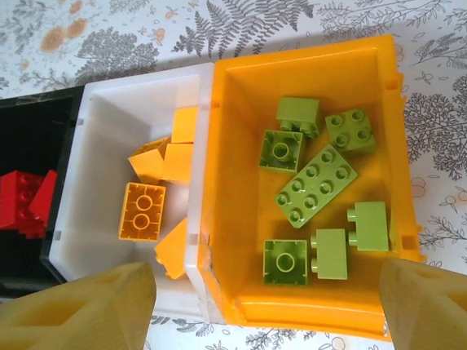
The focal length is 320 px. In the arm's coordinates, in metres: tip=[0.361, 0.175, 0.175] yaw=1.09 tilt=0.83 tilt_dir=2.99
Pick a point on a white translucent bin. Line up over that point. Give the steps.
White translucent bin: at (105, 114)
Spot straight below the gripper: (328, 269)
Offset right in the picture ~ -0.173 m
Offset up in the picture ~ 0.125 m
Picture right, in the arm's axes = (cos(yaw), sin(yaw)) = (cos(1.09), sin(1.09)) = (0.462, 0.887)
Picture up, in the arm's axes = (-sin(yaw), cos(yaw)) = (-0.887, 0.462)
Move = offset right * picture right + offset up * picture up = -0.173 * (0.462, 0.887) + 0.125 * (-0.887, 0.462) = (-0.191, -0.096) m
New position = tip + move = (0.361, 0.175) + (-0.191, -0.096) = (0.170, 0.079) m
Distance to move = sqrt((-0.191)**2 + (-0.096)**2) = 0.214 m
Lined up already (within 0.02 m)? 0.214 >= 0.02, so no
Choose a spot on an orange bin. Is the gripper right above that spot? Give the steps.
Orange bin: at (232, 203)
Spot straight below the gripper: (328, 269)
Offset right in the picture ~ -0.058 m
Offset up in the picture ~ 0.043 m
Picture right, in the arm's axes = (cos(yaw), sin(yaw)) = (cos(1.09), sin(1.09)) = (0.462, 0.887)
Picture up, in the arm's axes = (-sin(yaw), cos(yaw)) = (-0.887, 0.462)
Move = offset right * picture right + offset up * picture up = -0.058 * (0.462, 0.887) + 0.043 * (-0.887, 0.462) = (-0.065, -0.032) m
New position = tip + move = (0.361, 0.175) + (-0.065, -0.032) = (0.296, 0.143) m
Distance to move = sqrt((-0.065)**2 + (-0.032)**2) = 0.072 m
Lined up (within 0.02 m)? 0.072 >= 0.02, so no
